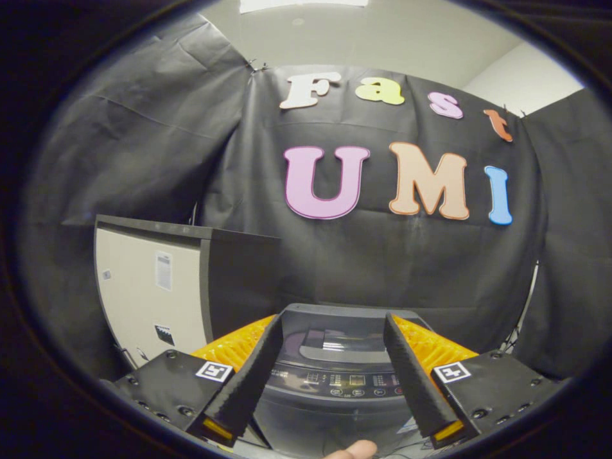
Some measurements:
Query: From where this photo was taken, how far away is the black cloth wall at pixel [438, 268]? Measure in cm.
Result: ~61.5 centimeters
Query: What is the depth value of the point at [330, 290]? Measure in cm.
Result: ~68.9 centimeters
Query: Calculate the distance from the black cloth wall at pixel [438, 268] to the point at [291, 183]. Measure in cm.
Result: ~62.7 centimeters
